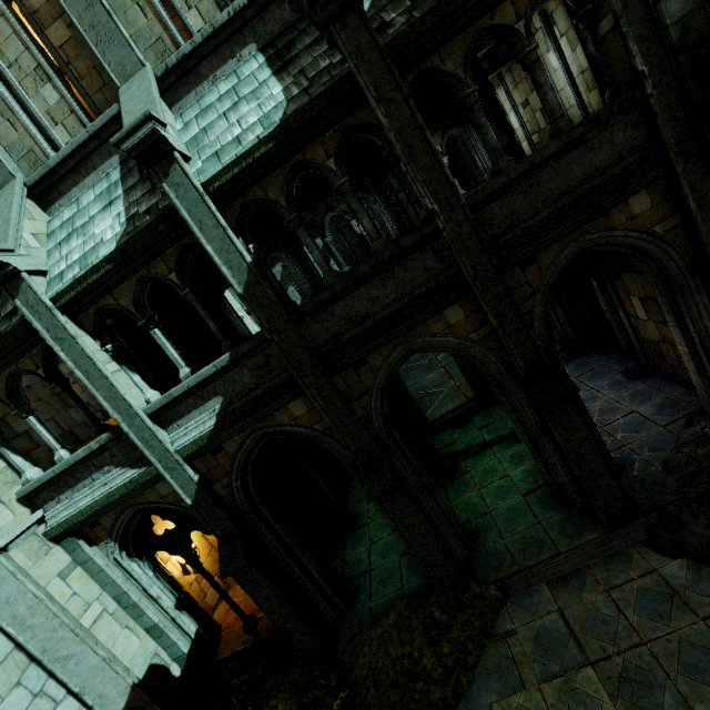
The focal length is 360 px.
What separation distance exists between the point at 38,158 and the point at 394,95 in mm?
6768

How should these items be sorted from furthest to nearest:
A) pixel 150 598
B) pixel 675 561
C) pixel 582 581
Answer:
pixel 150 598
pixel 582 581
pixel 675 561

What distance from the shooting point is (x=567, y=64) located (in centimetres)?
1098

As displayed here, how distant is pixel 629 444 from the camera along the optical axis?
754 cm

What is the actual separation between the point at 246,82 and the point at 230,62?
884 mm

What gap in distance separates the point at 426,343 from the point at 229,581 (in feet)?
31.0

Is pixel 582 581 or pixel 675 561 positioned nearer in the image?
pixel 675 561

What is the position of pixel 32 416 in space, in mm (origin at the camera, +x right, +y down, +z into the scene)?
(-6231, 1190, 6863)

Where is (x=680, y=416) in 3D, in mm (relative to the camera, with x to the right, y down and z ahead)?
(6789, 1284, 7402)

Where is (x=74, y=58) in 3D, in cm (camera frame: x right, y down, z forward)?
(-495, -524, 627)

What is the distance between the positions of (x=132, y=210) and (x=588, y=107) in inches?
528

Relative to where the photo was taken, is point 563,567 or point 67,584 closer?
point 563,567

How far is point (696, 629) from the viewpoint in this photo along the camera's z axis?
4.77 meters

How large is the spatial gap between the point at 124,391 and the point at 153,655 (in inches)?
237

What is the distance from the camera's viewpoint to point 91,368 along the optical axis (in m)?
6.09

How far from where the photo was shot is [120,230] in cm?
573

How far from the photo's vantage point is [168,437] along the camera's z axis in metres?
6.60

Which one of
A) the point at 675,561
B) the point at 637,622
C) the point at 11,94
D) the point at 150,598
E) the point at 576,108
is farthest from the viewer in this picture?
the point at 576,108

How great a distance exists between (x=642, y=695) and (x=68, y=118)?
41.4ft

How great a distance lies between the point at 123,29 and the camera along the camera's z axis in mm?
6066

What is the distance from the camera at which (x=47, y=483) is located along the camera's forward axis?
6875mm

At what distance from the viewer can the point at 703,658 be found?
451cm

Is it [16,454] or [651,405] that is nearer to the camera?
[16,454]
